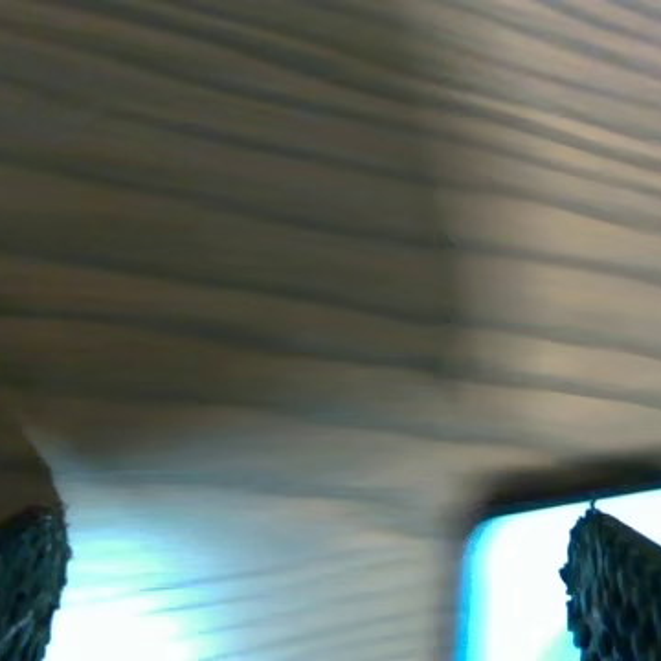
horizontal and vertical fingertip correction for the phone at <513, 627>:
Right by 5 cm, then down by 5 cm.
